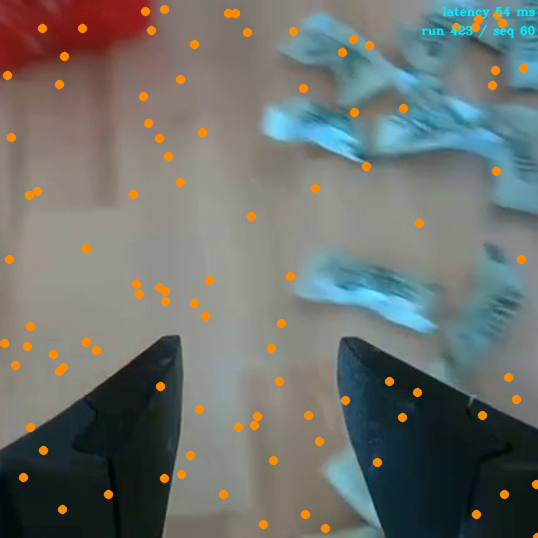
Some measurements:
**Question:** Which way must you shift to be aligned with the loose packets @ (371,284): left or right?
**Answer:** From what I can see, right.

